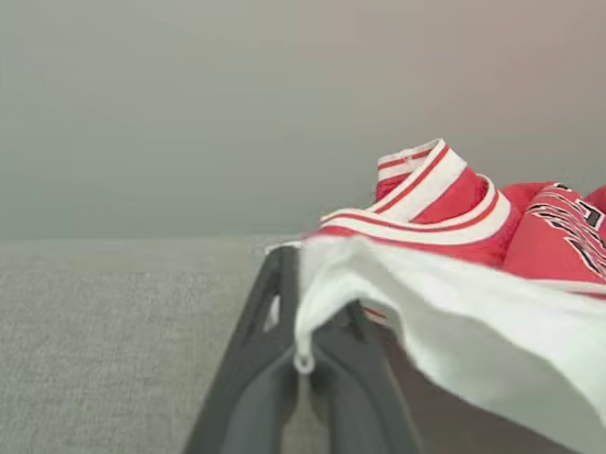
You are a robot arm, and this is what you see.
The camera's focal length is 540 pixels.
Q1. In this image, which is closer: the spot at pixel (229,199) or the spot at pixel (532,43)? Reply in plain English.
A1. Closer: the spot at pixel (532,43)

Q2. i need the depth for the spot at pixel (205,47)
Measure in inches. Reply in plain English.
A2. I'd estimate 17.1 in.

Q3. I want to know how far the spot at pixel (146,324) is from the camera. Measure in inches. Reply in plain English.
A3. 9.1 in from the camera.

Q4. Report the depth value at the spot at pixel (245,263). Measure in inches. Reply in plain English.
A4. Estimated at 10.9 in.

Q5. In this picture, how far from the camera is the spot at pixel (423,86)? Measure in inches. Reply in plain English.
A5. 18.2 in.

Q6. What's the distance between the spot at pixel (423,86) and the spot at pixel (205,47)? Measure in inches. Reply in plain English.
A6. I'd say 7.3 in.

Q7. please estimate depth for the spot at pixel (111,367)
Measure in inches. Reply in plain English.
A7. Approximately 8.3 in.

